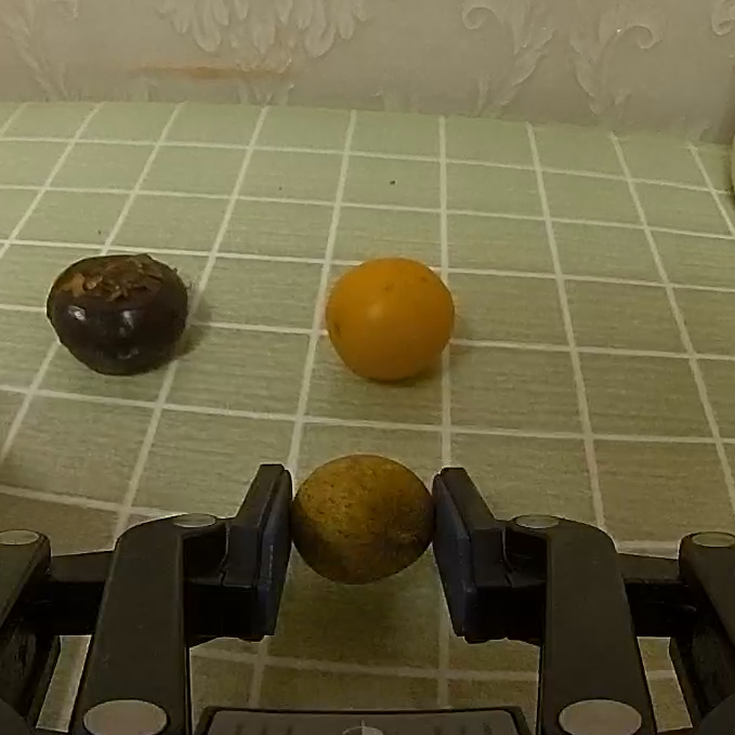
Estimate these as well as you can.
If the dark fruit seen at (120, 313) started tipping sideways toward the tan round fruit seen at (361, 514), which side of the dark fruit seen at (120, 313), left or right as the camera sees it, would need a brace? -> right
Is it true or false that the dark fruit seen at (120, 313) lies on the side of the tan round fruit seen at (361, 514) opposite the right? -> true
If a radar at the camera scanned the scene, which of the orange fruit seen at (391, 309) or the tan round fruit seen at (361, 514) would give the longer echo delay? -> the orange fruit
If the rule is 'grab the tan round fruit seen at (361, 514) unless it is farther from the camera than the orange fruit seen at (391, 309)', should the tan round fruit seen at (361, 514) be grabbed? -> yes
